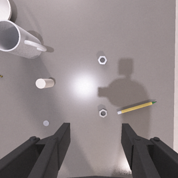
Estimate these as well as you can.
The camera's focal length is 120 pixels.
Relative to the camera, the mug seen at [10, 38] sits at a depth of 35.6 centimeters.
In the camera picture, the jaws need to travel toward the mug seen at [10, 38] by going up.
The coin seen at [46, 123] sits 36.0 centimeters from the gripper's fingertips.
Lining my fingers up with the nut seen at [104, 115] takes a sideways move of 2.4 centimeters to the right.
